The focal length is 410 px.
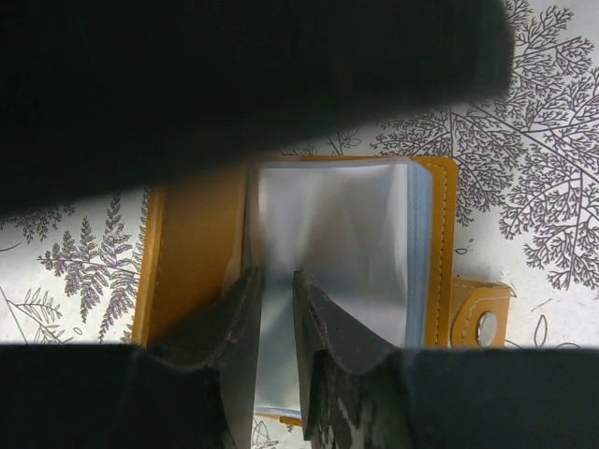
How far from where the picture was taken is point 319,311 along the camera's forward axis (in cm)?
10.1

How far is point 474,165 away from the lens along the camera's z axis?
0.149 metres

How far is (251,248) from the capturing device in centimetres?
15.7

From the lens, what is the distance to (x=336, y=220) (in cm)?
15.0

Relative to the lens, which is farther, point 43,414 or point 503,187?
point 503,187

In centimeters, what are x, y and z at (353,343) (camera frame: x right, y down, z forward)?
(1.1, 2.4, 8.0)

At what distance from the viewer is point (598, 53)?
0.468ft

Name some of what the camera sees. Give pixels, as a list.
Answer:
- card holder (198, 243)

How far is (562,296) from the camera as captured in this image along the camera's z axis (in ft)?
0.457

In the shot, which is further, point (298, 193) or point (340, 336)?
point (298, 193)

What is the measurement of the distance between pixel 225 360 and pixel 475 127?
0.413 feet

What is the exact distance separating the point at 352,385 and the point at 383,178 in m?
0.109

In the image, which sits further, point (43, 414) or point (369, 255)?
point (369, 255)

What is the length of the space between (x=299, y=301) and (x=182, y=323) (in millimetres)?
51

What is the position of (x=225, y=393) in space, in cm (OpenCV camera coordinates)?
(-1.2, 2.8, 6.5)

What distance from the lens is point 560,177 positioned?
14.2 cm

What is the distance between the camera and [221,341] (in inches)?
3.17
